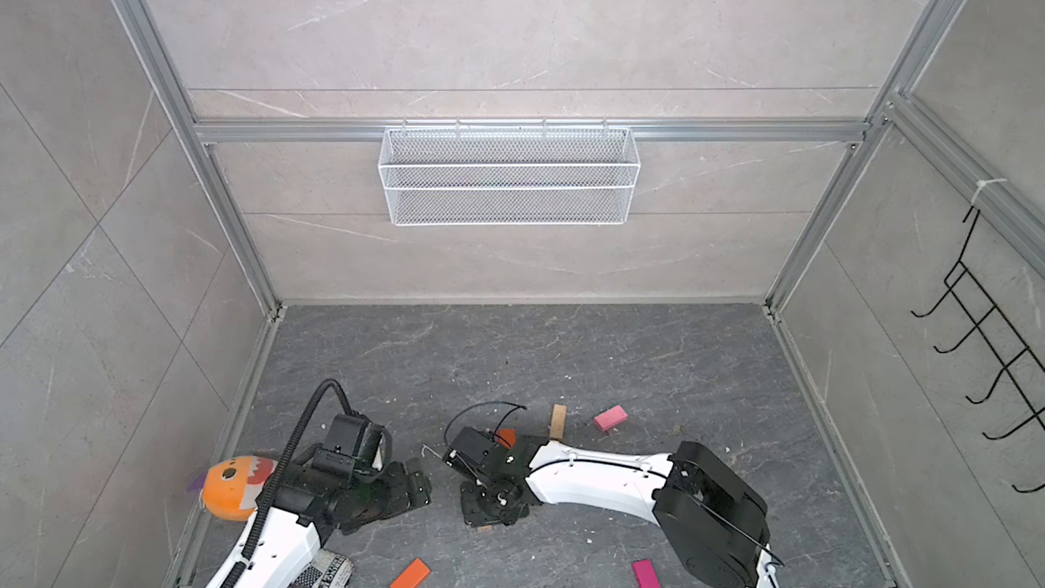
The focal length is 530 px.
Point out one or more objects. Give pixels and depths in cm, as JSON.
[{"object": "orange block", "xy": [412, 577], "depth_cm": 83.9}, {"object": "white wire mesh basket", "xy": [451, 183], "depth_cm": 102.2}]
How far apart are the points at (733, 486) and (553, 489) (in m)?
0.197
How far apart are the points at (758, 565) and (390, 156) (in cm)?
82.9
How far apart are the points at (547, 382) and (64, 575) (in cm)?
80.8
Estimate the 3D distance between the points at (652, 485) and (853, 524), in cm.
60.5
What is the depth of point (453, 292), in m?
1.258
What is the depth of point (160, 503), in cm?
89.0
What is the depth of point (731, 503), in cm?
54.2
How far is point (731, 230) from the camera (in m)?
1.113
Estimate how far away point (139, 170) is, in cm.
82.4
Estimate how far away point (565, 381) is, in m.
1.093
